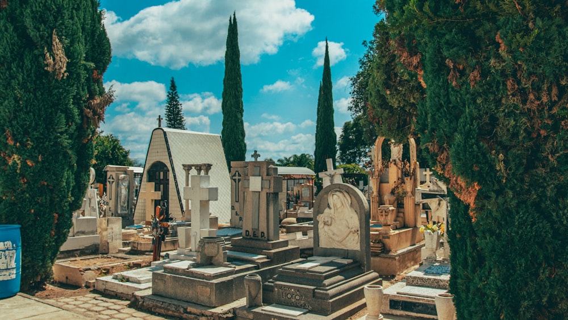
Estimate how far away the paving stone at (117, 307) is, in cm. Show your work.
Opposite edges: (108, 306), (125, 308)
Actual span ≈ 30.1 cm
Span in pixels = √((125 − 108)² + (308 − 306)²) = 17 px
Focal length ≈ 410 px
Depth = focal length × actual span / span in pixels = 410 × 30.1 / 17 = 725.9 cm
